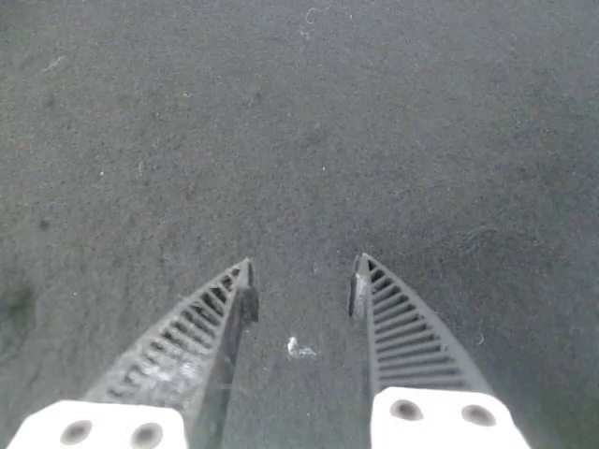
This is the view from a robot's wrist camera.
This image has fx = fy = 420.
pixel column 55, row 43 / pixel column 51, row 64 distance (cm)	1.9
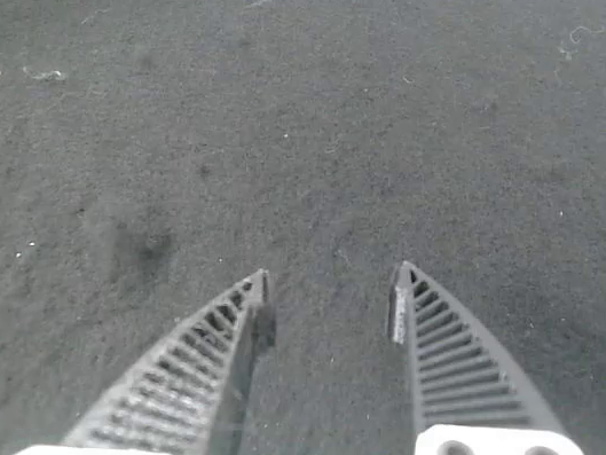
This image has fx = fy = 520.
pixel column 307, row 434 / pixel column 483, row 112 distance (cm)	16.0
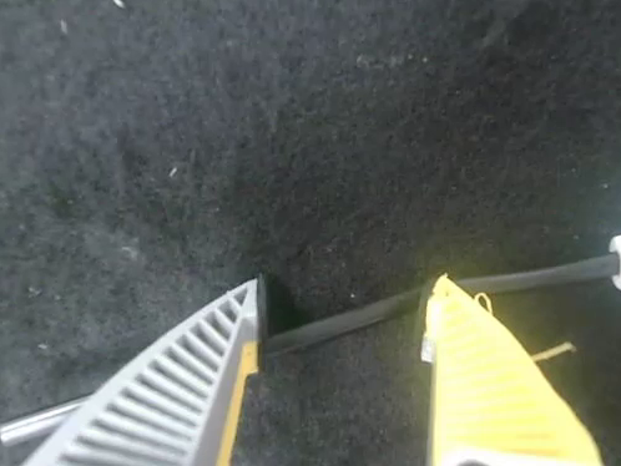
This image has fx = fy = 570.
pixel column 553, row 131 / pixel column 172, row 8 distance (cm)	9.5
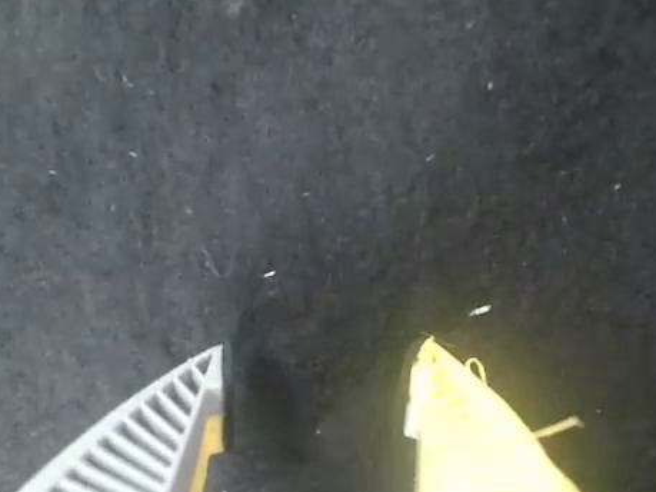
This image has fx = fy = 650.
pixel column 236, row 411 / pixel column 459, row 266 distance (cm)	5.1
